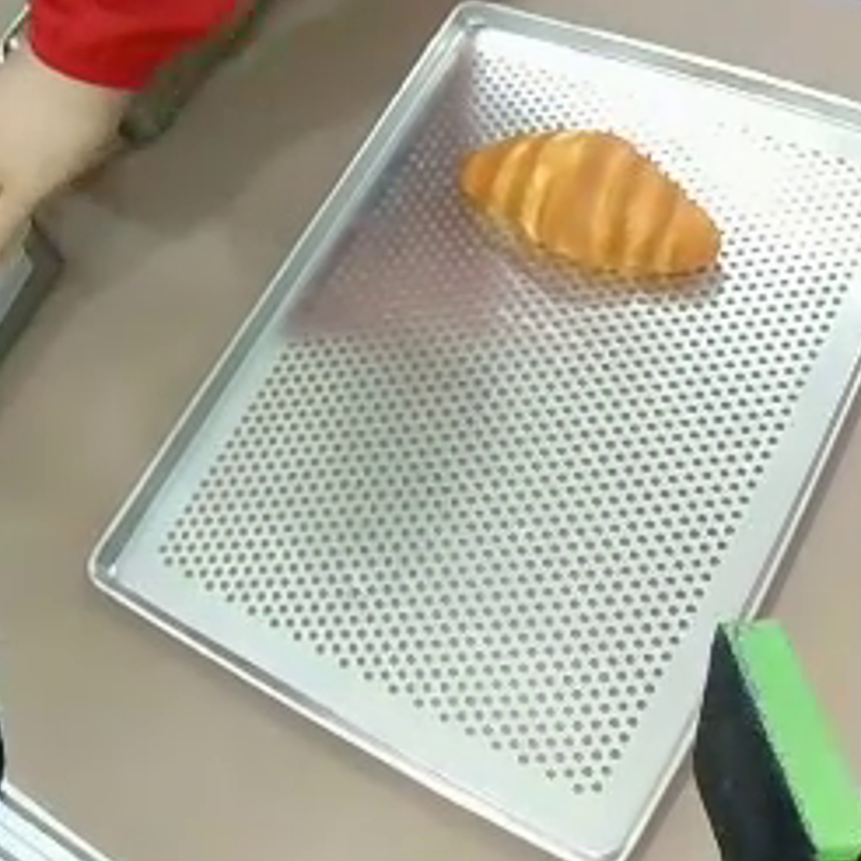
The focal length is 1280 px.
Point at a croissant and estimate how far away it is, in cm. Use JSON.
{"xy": [593, 201], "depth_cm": 61.8}
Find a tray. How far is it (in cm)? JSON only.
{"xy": [526, 442], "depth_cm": 61.2}
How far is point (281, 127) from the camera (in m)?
0.762
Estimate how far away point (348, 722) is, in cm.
56.5
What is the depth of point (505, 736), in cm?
54.1
